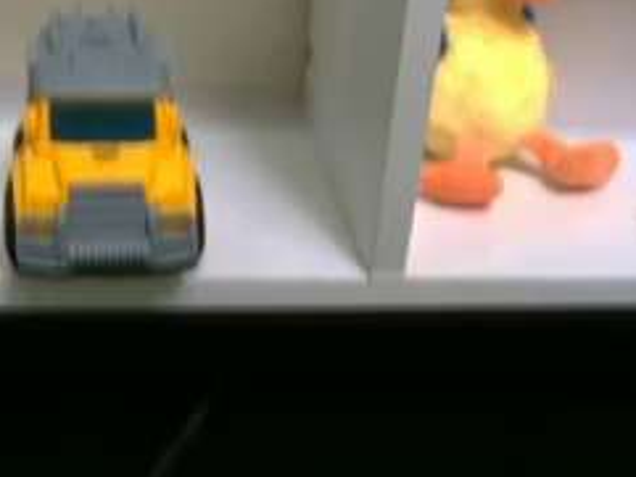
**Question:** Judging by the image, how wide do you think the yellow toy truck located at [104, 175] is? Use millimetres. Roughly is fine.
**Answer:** roughly 55 mm

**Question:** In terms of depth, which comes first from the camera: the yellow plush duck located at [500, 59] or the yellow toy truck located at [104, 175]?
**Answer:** the yellow toy truck

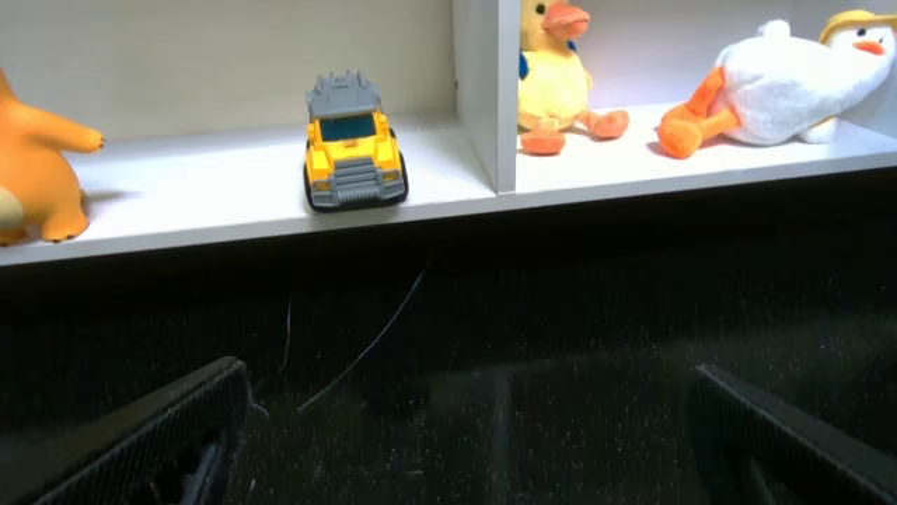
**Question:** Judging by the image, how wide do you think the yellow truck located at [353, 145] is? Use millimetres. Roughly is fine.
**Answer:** roughly 55 mm

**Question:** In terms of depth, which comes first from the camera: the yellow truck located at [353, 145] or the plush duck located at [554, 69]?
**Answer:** the yellow truck

